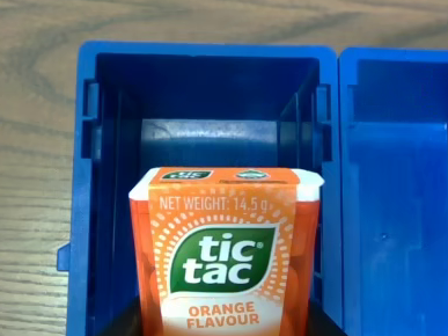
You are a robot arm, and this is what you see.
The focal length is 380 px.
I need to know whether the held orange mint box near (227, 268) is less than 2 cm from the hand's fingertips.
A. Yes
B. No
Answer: B
